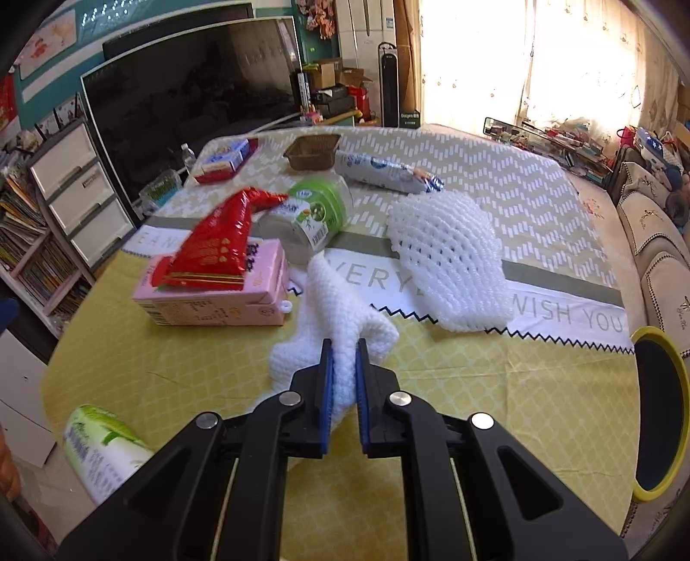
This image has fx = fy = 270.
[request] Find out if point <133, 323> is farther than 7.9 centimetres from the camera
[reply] Yes.
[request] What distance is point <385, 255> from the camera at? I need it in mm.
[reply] 215 millimetres.
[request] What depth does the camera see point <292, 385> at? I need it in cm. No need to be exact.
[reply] 9 centimetres.
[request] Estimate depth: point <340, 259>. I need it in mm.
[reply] 217 millimetres.
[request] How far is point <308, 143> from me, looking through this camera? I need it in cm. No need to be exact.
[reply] 33 centimetres.
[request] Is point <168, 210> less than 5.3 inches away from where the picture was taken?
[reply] No.
